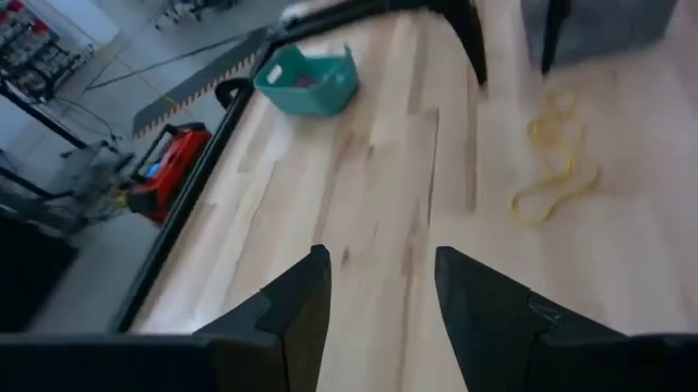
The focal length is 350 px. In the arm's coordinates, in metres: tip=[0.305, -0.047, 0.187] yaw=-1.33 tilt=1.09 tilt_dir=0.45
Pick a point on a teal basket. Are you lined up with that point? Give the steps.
Teal basket: pixel (321, 92)
Where the gripper would land if lowered straight down: (471, 391)
Error right in the picture ≈ -0.114 m
Error up in the picture ≈ 0.362 m
Picture right, in the arm's axes = (cos(yaw), sin(yaw)) = (cos(-1.33), sin(-1.33)) = (0.238, -0.971)
Picture up, in the arm's axes = (-sin(yaw), cos(yaw)) = (0.971, 0.238)
Move = error right × picture right + error up × picture up = -0.114 × (0.238, -0.971) + 0.362 × (0.971, 0.238) = (0.324, 0.197) m
Target = tip + move = (0.305, -0.047) + (0.324, 0.197) = (0.629, 0.150) m
Distance to move = √(0.324² + 0.197²) = 0.379 m
Lined up (within 0.02 m)? 0.379 ≥ 0.02, so no
